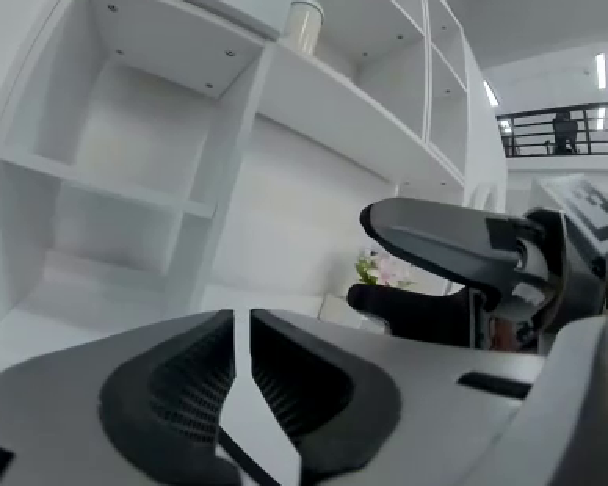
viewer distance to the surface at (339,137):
0.548 metres
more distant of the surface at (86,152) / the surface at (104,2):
The surface at (86,152)
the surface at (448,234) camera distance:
0.109 metres
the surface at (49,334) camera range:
0.207 metres
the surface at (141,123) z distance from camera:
0.359 metres
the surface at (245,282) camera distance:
0.588 metres
